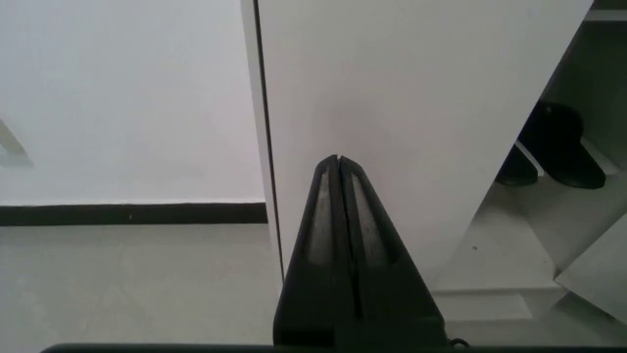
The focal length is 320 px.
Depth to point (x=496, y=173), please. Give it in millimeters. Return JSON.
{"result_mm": 361}
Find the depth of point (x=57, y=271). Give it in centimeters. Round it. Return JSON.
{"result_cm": 75}
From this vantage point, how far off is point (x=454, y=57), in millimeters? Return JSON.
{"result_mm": 265}
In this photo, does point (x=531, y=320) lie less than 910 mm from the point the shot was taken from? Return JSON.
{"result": true}
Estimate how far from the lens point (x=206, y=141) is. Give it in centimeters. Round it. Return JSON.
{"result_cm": 68}
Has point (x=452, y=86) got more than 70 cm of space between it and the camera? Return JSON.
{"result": false}
